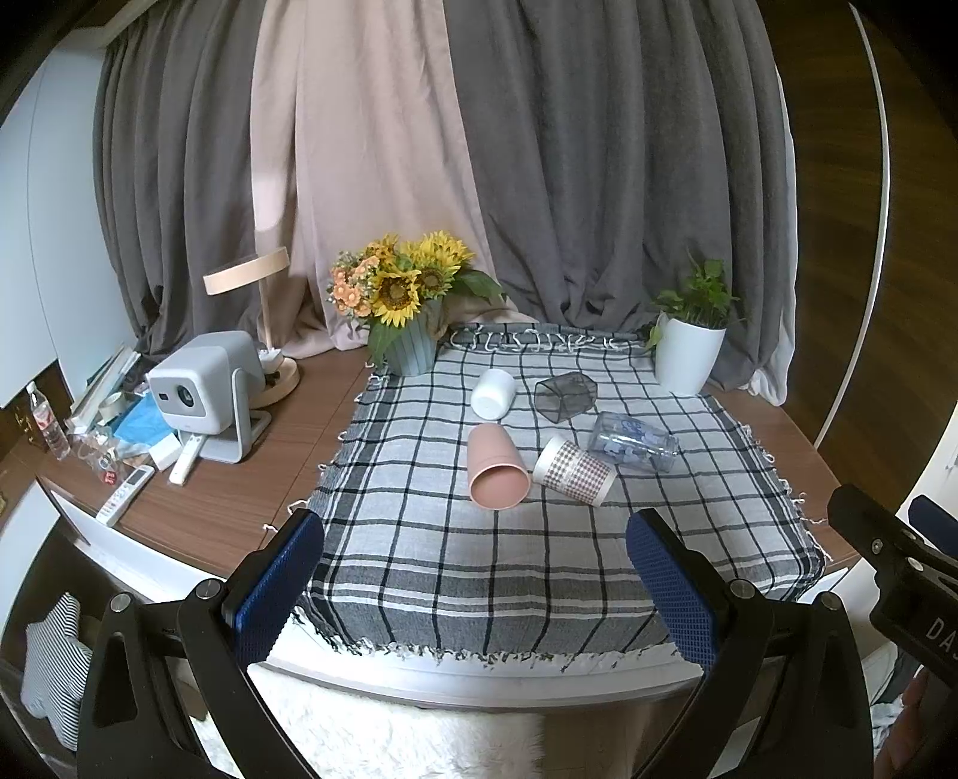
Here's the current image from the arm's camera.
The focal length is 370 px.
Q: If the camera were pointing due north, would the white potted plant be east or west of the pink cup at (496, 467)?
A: East
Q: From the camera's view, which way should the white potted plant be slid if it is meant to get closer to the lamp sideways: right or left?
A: Left
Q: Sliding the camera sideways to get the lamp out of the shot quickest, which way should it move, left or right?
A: Right
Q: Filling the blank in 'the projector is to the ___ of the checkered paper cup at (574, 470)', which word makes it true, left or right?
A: Left
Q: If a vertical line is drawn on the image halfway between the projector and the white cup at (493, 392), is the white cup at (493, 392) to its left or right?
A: Right
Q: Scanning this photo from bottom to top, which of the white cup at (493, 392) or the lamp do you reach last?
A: The lamp
